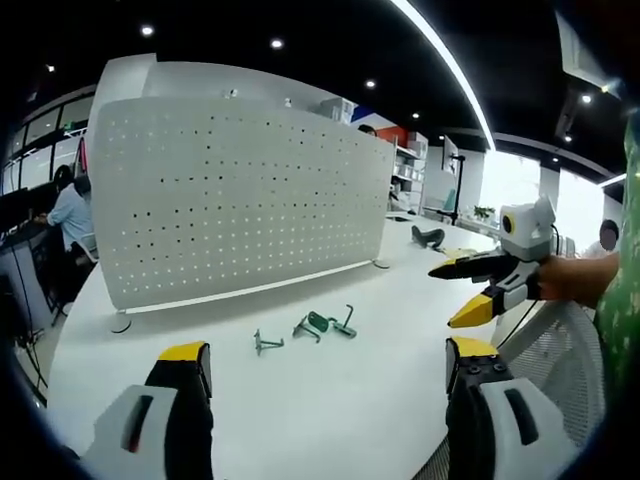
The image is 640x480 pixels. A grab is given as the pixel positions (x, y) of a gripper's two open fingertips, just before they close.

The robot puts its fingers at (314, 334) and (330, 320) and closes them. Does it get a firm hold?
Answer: Yes

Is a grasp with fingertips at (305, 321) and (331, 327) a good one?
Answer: No

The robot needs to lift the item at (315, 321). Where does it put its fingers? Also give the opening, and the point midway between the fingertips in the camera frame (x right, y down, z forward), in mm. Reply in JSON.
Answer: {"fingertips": [[303, 317], [333, 331]], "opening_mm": 60, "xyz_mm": [-12, 133, 338]}

